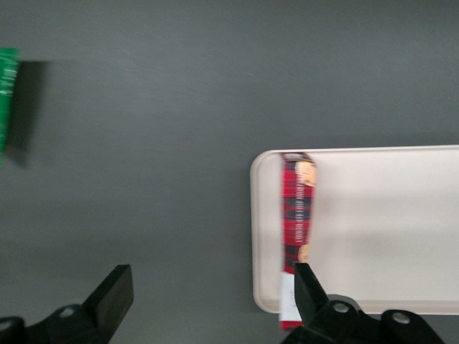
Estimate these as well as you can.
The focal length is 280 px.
> does the gripper need to shift right to line up with the tray seen at <387, 229>
(yes/no)
yes
> Gripper needs to go left or right to reach the red cookie box seen at <297, 222>?
right
